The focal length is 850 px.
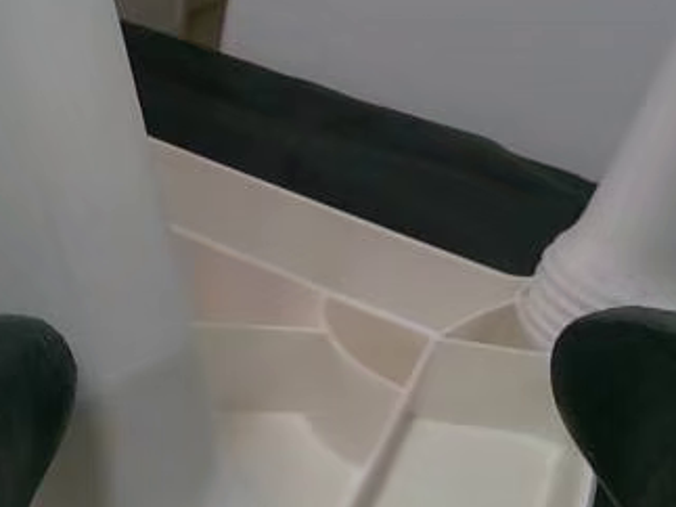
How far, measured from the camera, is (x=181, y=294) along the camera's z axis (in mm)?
118

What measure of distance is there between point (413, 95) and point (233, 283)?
22.6cm

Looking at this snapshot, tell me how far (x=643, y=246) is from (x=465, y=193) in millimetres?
187

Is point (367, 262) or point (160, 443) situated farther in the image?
point (367, 262)

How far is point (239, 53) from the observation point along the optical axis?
48.2 cm

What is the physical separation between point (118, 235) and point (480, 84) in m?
0.351

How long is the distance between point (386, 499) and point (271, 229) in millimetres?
99

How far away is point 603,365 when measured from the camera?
0.095 m

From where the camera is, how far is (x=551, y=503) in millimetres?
206

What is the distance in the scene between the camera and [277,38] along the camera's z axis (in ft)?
1.549

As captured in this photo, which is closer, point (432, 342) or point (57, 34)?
point (57, 34)

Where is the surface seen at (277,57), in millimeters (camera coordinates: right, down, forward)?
(-35, -110, 474)

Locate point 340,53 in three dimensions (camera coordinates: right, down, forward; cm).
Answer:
(0.0, -10.8, 46.0)

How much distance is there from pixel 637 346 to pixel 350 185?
332 mm

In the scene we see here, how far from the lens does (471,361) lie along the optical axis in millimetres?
238

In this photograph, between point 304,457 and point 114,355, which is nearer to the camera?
point 114,355

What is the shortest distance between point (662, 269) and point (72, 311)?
177 mm

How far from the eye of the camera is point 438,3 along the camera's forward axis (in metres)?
0.435

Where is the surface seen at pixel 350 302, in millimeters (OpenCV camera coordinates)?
(3, 14, 248)

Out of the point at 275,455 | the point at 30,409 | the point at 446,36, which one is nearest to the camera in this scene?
the point at 30,409

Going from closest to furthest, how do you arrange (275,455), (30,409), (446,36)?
(30,409)
(275,455)
(446,36)

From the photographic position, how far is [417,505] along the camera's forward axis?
206 millimetres

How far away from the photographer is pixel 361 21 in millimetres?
452
